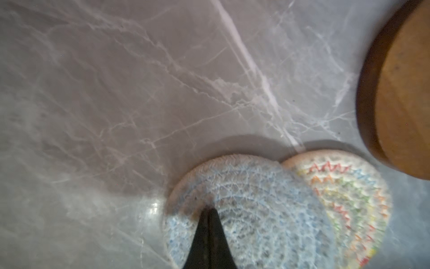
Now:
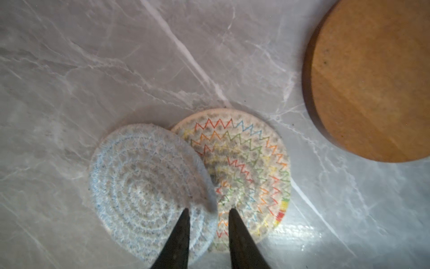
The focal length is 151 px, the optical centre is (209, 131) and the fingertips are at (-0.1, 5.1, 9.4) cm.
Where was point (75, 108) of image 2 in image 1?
[62, 85]
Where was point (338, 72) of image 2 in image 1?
[406, 80]
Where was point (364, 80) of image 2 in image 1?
[427, 93]
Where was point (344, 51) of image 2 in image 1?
[418, 58]
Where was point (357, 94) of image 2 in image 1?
[418, 107]
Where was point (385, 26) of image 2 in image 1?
out of view
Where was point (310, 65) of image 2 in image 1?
[379, 68]
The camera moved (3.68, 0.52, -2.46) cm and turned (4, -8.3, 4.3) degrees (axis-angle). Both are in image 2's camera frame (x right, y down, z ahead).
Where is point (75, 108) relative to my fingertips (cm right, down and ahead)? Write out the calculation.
Same point in image 1: (62, 85)
Lens distortion: small
Corrected for the turn = (62, 85) rotated by (-4, 8.3, -4.3) degrees = (99, 110)
Parallax in x = 99 - 75 = 24 px
Pixels from centre = 99 - 209 = -110 px
Depth = (focal length · move right - pixels from centre · move ahead) / parallax = (151 · 3.68 - (-110) · (-2.46)) / 24 = (555.68 - 270.6) / 24 = 285.08 / 24 = 11.9 cm
Right of the camera = (x - centre x) · depth / focal length = (75 - 209) · 11.9 / 151 = -10.6 cm
Down from the camera = (y - centre y) · depth / focal length = (108 - 131) · 11.9 / 151 = -1.8 cm
Offset = (right, down, depth) - fingertips = (-10.6, -1.8, 11.9) - (-0.1, 5.1, 9.4) = (-10.5, -6.9, 2.5) cm
Between the fingers? no
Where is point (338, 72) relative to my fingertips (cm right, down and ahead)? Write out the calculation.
Same point in image 1: (406, 80)
Lens distortion: small
Corrected for the turn = (406, 80) rotated by (-4, 8.3, -4.3) degrees = (466, 62)
Parallax in x = 466 - 338 = 128 px
Pixels from centre = 466 - 209 = 257 px
Depth = (focal length · move right - pixels from centre · move ahead) / parallax = (151 · 3.68 - 257 · (-2.46)) / 128 = (555.68 - (-632.22)) / 128 = 1187.9 / 128 = 9.3 cm
Right of the camera ≈ 8.0 cm
Down from the camera ≈ -3.4 cm
Offset = (right, down, depth) - fingertips = (8.0, -3.4, 9.3) - (-0.1, 5.1, 9.4) = (8.1, -8.5, -0.1) cm
Between the fingers? no
